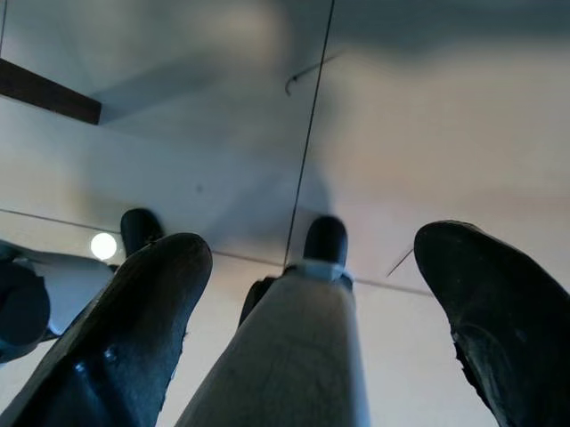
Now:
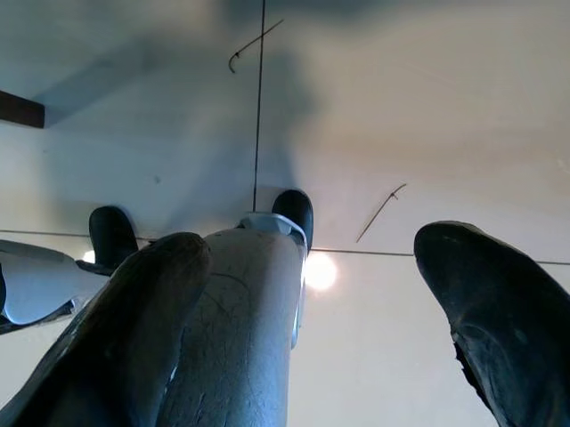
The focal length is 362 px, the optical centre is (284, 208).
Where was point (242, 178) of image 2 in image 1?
[282, 198]
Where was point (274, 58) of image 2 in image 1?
[330, 87]
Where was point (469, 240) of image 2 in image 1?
on the gripper
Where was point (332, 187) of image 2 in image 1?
[370, 219]
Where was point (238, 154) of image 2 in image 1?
[281, 175]
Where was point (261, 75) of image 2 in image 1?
[315, 101]
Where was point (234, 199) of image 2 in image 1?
[272, 218]
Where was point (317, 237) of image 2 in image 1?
[349, 266]
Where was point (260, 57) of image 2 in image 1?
[316, 84]
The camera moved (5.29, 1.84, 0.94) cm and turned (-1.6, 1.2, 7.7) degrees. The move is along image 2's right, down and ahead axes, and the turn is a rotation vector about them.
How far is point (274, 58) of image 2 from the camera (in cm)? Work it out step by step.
In image 1: (330, 87)
Lens distortion: small
Corrected for the turn = (330, 87) rotated by (1.6, -1.2, -7.7) degrees = (305, 71)
Disparity in x = 305 − 274 = 31 px
Pixels from centre = 305 − 284 = 21 px
Depth = (focal length × move right − pixels from centre × move ahead) ÷ disparity = (362 × 5.29 − 21 × 0.94) ÷ 31 = (1914.98 − 19.74) ÷ 31 = 1895.24 ÷ 31 = 61.1 cm
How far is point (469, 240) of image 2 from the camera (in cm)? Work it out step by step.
In image 1: it moves with the camera, so can't triangulate
Estimated depth ≈ 8.2 cm
